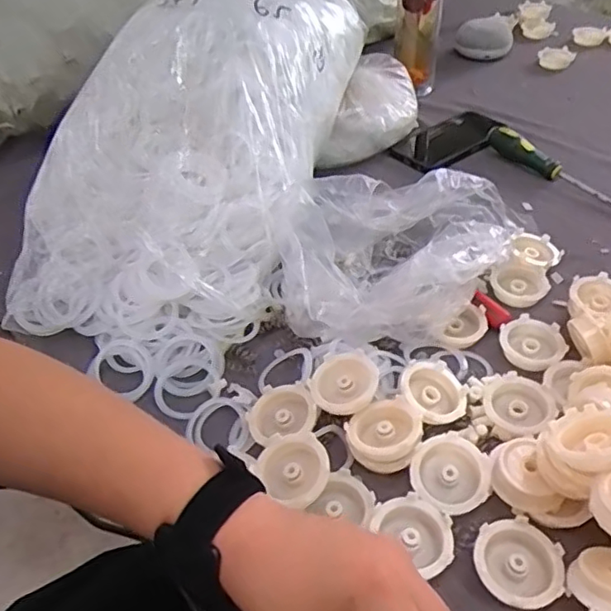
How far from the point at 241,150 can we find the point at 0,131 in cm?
40.2

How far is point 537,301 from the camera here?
556 millimetres

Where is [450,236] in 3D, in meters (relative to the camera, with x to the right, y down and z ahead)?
(0.133, -0.064, 0.533)

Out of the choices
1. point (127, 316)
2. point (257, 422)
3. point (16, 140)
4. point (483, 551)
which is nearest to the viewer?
point (483, 551)

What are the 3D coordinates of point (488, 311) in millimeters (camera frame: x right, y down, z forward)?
(169, 5, 537)

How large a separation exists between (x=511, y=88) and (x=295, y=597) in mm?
884

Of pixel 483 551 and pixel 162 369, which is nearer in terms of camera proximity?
pixel 483 551

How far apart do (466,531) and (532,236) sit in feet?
1.119

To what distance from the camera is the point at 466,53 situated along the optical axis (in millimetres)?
996

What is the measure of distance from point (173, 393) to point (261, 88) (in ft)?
1.002

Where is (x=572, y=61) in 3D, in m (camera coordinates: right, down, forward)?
(0.448, -0.409, 0.963)

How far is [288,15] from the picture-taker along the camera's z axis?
0.635 meters

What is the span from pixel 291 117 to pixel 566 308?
329mm

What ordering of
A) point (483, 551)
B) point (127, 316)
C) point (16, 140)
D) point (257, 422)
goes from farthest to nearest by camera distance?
point (16, 140) → point (127, 316) → point (257, 422) → point (483, 551)

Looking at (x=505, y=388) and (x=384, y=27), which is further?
(x=384, y=27)

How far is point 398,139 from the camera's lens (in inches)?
30.04

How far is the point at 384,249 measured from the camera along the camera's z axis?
2.017ft

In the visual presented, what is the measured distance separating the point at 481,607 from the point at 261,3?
0.588 m

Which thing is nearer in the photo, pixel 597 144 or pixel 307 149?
pixel 307 149

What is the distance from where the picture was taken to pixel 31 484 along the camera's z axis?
303mm

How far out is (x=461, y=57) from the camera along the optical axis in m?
1.006

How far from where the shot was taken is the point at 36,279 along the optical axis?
56.0 cm

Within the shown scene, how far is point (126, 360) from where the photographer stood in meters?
0.513
